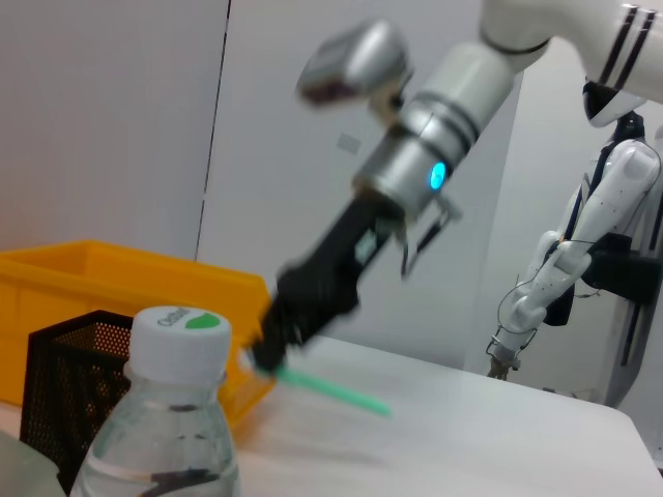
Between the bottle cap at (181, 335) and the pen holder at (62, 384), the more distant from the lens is the pen holder.
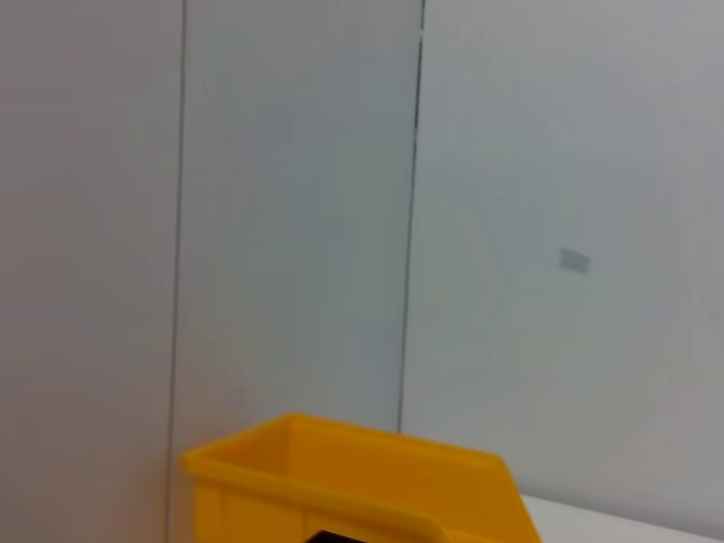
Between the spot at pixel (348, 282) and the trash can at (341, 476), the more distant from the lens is the spot at pixel (348, 282).
